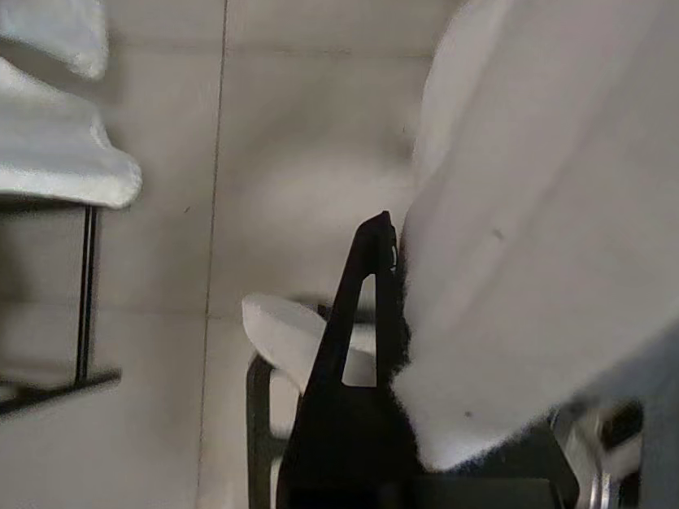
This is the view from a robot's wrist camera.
1. Estimate the distance that separates the spot at pixel (x=244, y=110) and the spot at pixel (x=349, y=189). (in inches)
Approximately 10.8 inches.
2. Estimate how far from the lens the spot at pixel (x=396, y=117) is. (in inches)
Approximately 43.2 inches.
3. If I'm looking through this camera, how far away is the spot at pixel (x=186, y=400), in inches?
Approximately 43.7 inches.
4. Need depth of the spot at pixel (x=145, y=436) from the camera. (in inches)
Approximately 43.9 inches.
5. Find the distance between the spot at pixel (x=349, y=189) and the camera. (in inches)
Approximately 43.3 inches.
